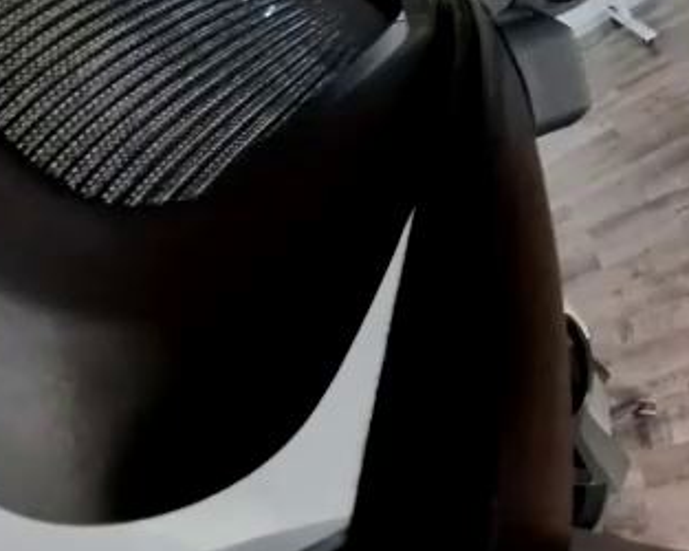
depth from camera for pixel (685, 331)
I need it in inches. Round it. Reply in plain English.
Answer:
24 in.
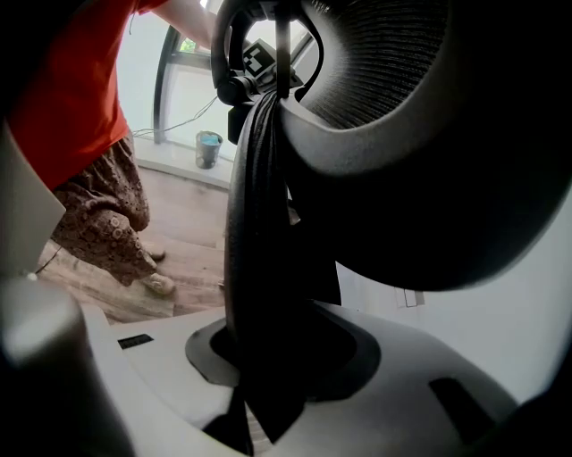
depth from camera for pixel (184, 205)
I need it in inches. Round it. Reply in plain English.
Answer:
38 in.
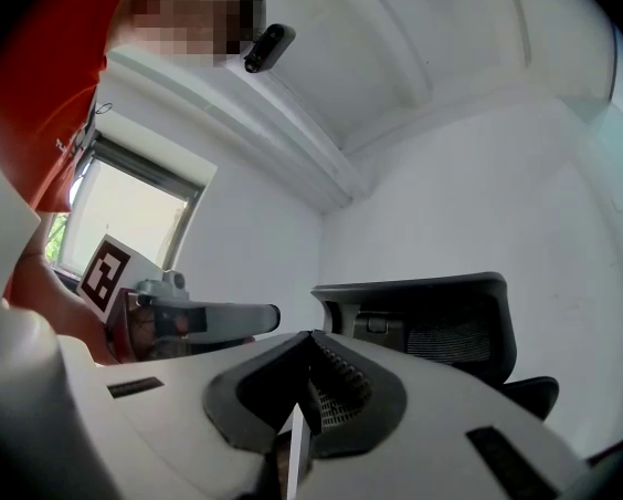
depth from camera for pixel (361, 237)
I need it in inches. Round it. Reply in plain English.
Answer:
55 in.
